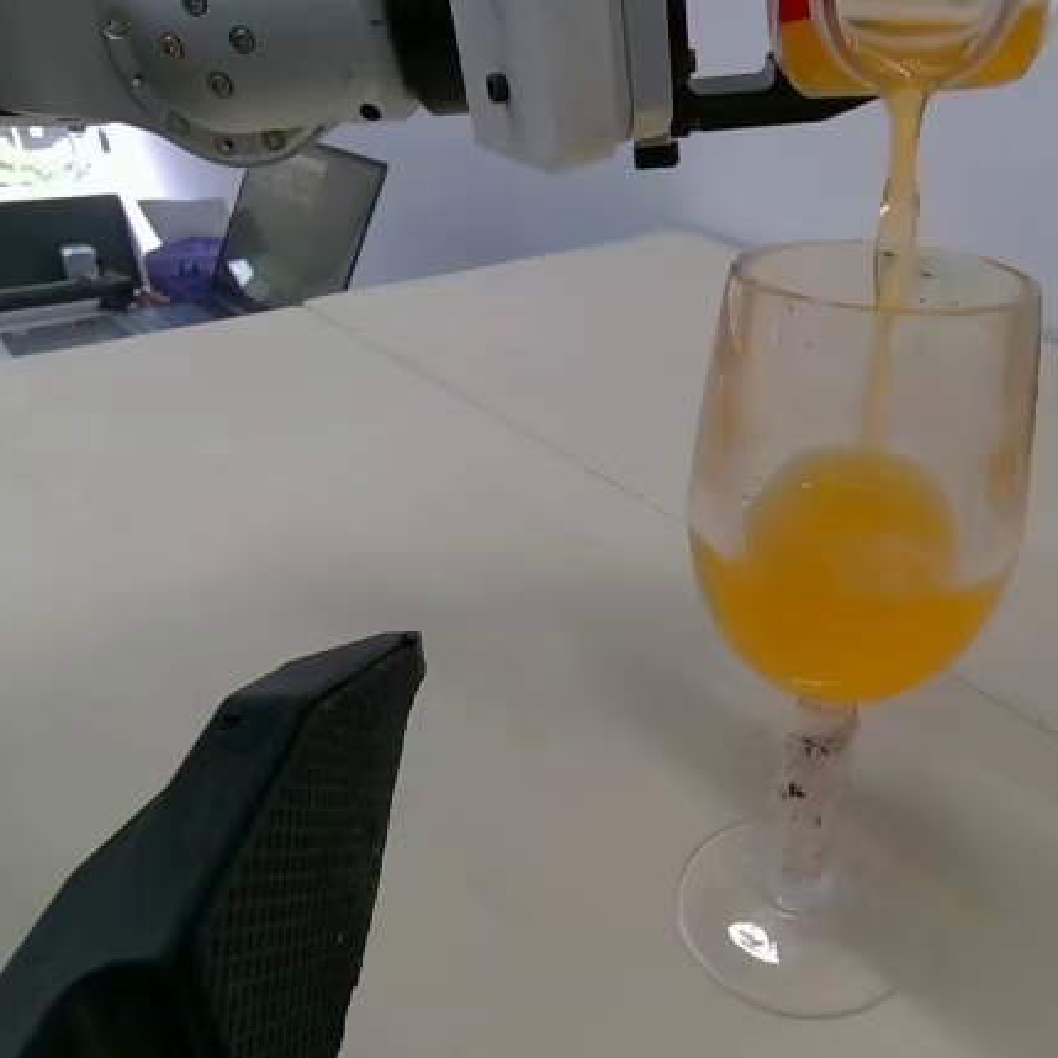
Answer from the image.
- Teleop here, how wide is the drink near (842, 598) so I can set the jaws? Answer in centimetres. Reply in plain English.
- A gripper closing on the drink near (842, 598) needs an opening of about 5.1 centimetres.
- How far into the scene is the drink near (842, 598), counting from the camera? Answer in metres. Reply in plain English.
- The camera sees the drink near (842, 598) at a depth of 0.180 metres.
